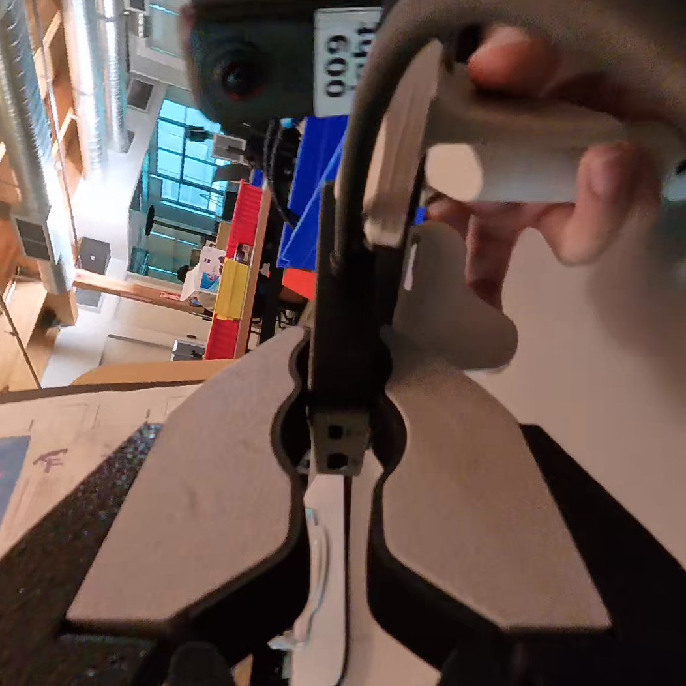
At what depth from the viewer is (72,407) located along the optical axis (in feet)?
1.717

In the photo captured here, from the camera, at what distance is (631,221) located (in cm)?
17.3

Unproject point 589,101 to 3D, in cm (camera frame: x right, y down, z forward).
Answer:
(7.4, -7.1, 16.4)

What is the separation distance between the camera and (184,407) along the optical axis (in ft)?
0.317

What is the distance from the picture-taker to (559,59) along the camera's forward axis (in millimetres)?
141

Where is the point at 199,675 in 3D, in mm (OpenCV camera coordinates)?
(-16, 36, 54)

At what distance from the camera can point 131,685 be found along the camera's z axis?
54mm

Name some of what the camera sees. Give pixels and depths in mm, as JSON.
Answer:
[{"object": "black HDMI plug", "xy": [350, 295], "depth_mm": 108}]

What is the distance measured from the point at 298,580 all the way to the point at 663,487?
0.157 metres

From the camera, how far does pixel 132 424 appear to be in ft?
1.636

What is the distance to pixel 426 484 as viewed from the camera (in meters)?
0.080

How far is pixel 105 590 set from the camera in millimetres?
64
